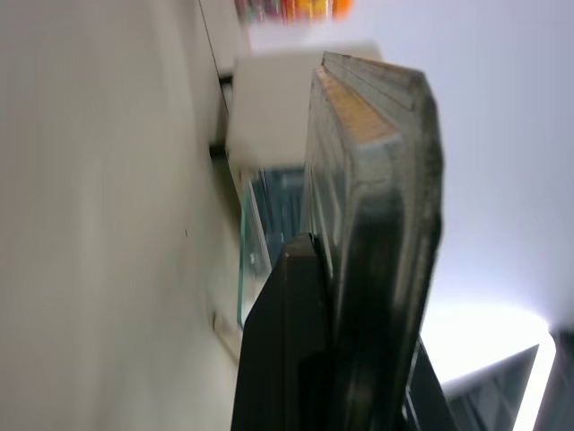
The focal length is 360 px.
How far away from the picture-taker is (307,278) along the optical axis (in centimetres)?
6.7

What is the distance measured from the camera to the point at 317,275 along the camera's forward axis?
6.7 centimetres

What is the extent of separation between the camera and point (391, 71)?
6.2 centimetres

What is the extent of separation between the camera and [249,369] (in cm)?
5.7

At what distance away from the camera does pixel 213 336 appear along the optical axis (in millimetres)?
281

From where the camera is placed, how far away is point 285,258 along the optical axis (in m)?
0.072

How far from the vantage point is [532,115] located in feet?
2.604

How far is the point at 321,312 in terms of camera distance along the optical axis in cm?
6.1
